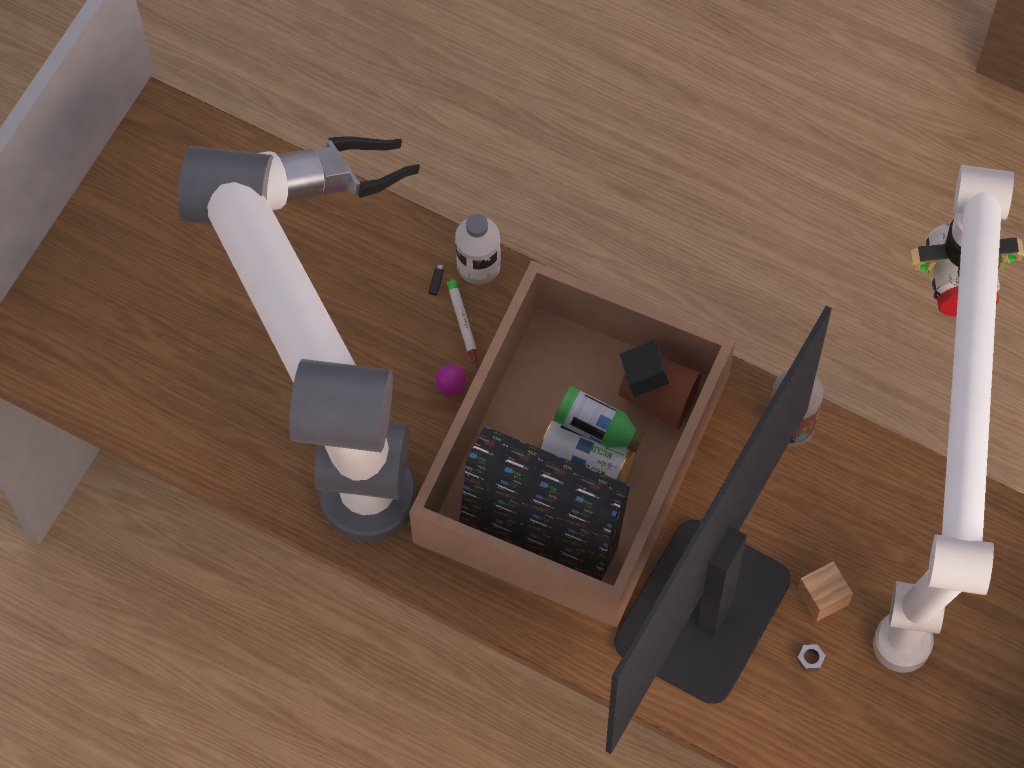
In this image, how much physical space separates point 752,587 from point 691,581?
34.3cm

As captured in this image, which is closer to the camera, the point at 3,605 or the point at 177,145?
the point at 177,145

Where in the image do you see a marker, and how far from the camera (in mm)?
[462,320], 3800 mm

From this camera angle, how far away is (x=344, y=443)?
10.701 ft

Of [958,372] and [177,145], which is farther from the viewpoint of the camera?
[177,145]

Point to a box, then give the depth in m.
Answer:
[644, 368], 3.650 m

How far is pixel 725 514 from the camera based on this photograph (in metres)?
3.312

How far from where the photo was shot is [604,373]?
3.779m

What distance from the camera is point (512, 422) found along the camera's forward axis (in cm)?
375.2

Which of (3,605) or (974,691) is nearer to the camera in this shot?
(974,691)

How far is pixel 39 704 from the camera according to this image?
4.344 m

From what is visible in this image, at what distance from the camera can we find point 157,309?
3.826 metres

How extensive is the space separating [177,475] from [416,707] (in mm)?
783

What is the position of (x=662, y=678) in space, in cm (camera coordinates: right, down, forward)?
(19.9, 39.0, 360.5)

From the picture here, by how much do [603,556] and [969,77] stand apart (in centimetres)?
155.9

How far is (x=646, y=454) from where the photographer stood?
12.243 feet

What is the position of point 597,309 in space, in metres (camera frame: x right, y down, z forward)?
(0.117, -0.102, 3.735)

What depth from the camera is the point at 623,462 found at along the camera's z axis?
365.7cm

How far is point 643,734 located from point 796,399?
3.460ft
